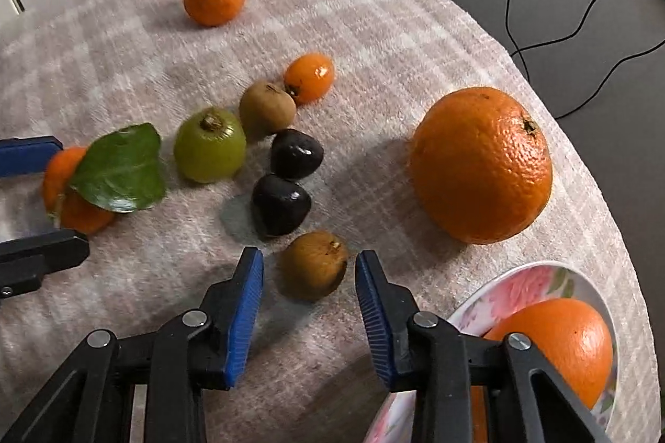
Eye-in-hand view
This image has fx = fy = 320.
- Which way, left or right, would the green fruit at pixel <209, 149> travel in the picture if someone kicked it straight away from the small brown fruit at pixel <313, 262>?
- Left.
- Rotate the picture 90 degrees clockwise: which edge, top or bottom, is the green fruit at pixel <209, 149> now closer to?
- Top.
